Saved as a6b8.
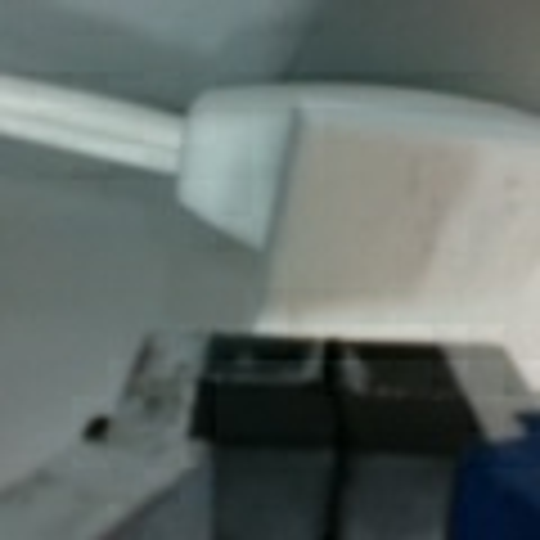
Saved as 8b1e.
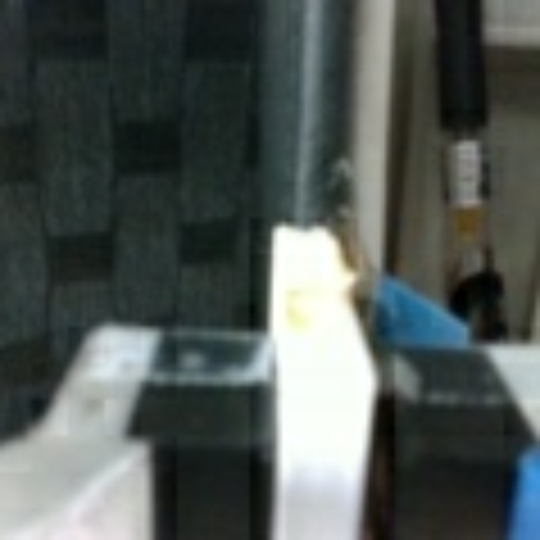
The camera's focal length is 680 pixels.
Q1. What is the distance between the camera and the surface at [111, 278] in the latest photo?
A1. Approx. 396 mm.

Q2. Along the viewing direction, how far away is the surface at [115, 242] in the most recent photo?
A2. Approx. 387 mm.

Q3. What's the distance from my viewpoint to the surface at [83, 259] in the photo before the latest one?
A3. Approx. 99 mm.

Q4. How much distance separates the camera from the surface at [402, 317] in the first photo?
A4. Approx. 73 mm.

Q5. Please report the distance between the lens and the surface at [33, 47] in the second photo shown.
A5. Approx. 331 mm.

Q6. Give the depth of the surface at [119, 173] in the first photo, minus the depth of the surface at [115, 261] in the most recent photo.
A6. -300 mm.

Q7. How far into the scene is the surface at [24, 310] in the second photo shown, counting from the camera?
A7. Approx. 384 mm.

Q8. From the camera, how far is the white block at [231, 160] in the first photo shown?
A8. Approx. 74 mm.

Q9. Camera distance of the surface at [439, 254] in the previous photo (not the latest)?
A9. Approx. 68 mm.

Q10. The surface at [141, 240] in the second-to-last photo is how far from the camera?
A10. Approx. 97 mm.

